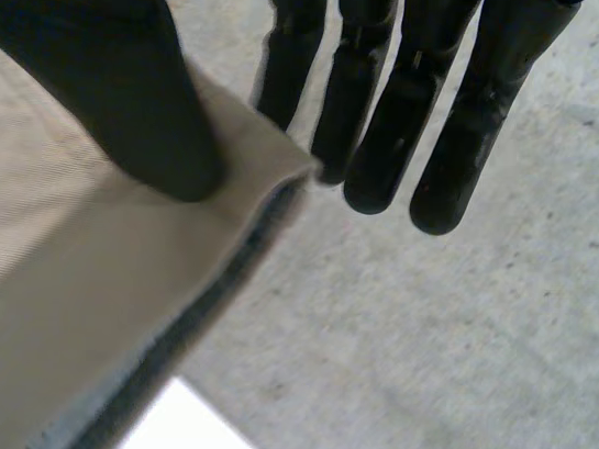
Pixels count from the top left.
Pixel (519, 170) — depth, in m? 0.521 m
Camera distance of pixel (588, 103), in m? 0.514 m
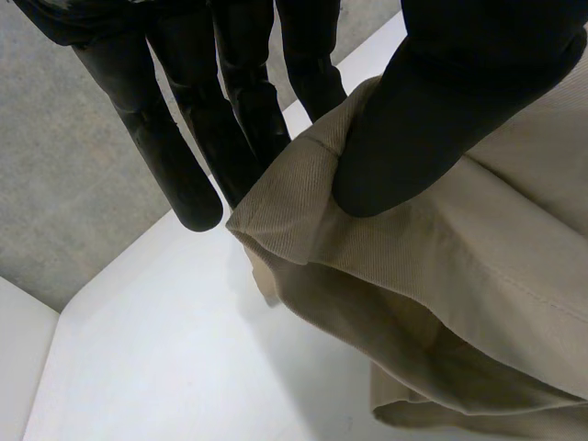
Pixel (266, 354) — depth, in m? 0.261 m
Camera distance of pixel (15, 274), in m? 0.610 m
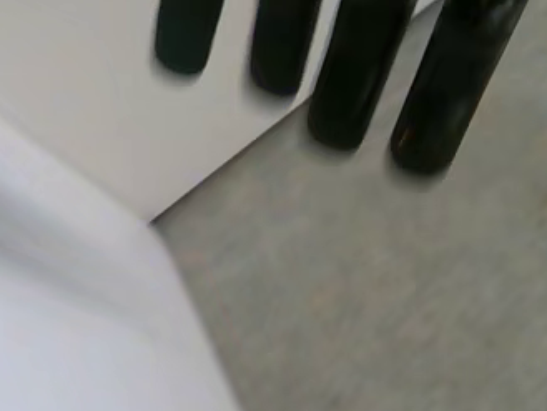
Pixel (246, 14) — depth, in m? 0.755 m
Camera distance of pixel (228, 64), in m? 0.794 m
